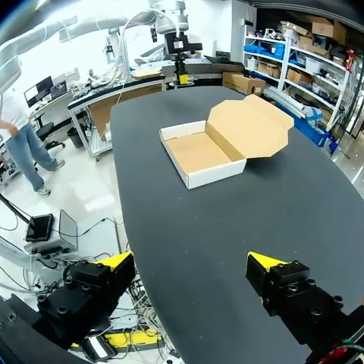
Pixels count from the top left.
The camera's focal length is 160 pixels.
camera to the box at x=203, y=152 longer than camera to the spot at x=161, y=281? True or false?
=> true
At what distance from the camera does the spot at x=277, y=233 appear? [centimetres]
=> It's 25.8 cm away.
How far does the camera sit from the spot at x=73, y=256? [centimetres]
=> About 80.5 cm.
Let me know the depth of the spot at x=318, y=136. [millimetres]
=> The camera is 1552 mm from the spot at x=318, y=136.
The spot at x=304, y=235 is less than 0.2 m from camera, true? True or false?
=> false
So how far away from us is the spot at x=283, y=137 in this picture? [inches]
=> Around 12.4 in.
